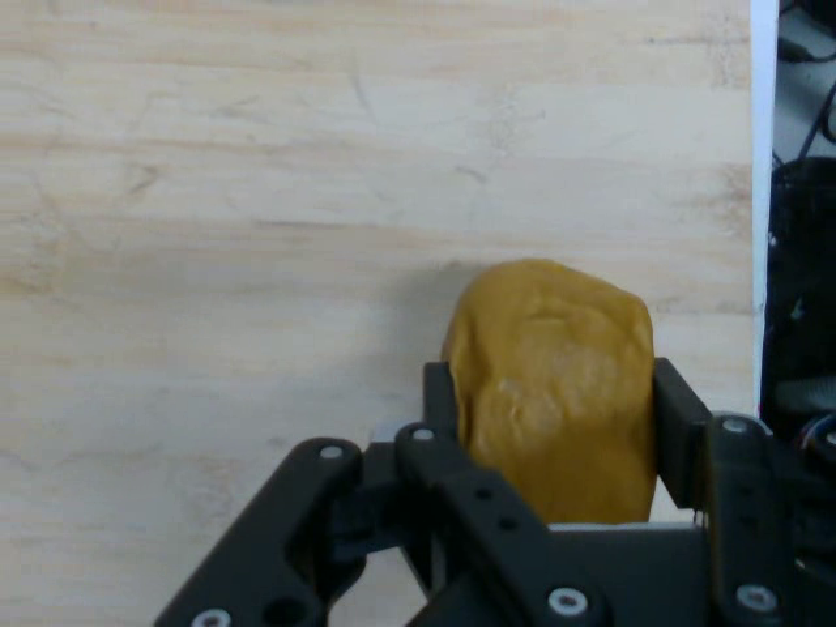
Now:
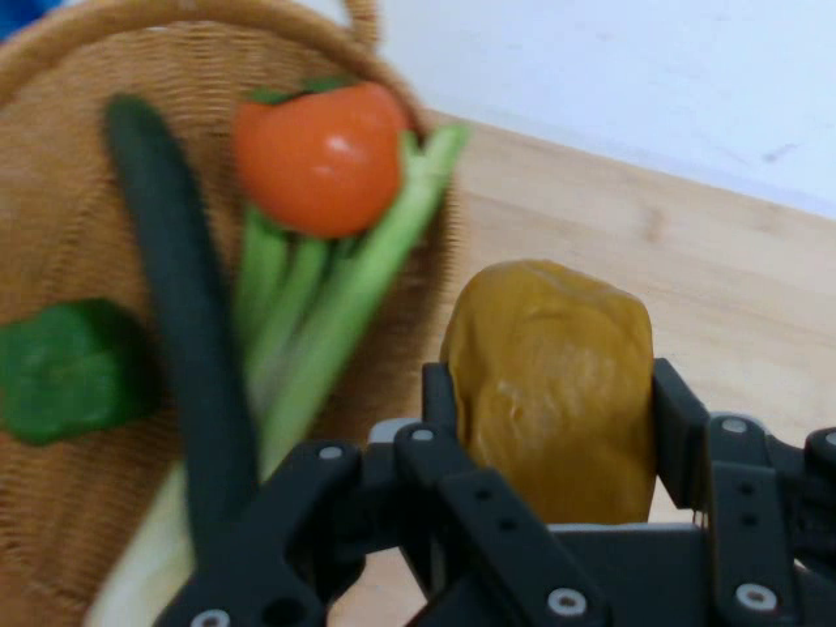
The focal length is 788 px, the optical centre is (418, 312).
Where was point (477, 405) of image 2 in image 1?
moved
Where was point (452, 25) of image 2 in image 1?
out of view
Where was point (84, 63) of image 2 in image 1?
out of view
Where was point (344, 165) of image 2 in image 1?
out of view
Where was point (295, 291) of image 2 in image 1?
out of view
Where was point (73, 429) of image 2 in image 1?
out of view
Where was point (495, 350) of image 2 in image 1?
moved
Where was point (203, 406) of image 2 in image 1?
out of view
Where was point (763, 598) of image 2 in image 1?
on the gripper
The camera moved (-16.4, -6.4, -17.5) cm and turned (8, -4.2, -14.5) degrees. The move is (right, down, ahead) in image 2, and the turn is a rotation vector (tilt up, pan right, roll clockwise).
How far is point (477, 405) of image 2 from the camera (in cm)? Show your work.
Same point in image 1: it moved, so can't triangulate
Depth by eye ≈ 17.5 cm
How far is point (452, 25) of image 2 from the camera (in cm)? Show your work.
Same point in image 1: out of view, so can't triangulate
Depth by eye ≈ 49.8 cm
